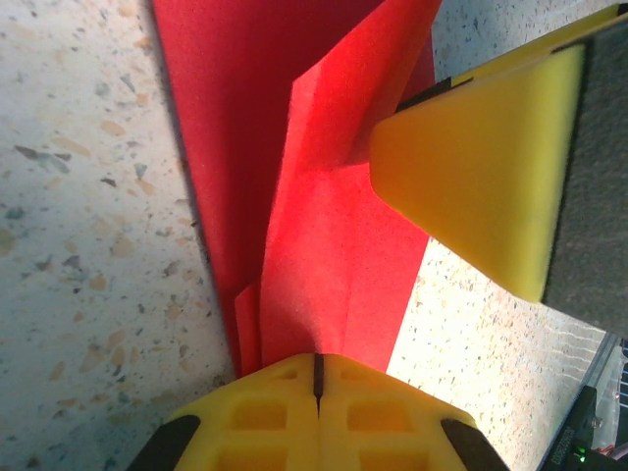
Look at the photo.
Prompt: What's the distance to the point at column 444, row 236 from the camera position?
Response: 6.6 cm.

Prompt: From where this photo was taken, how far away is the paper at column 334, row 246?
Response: 9.4 cm.

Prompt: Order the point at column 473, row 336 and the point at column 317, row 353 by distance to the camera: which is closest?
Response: The point at column 317, row 353.

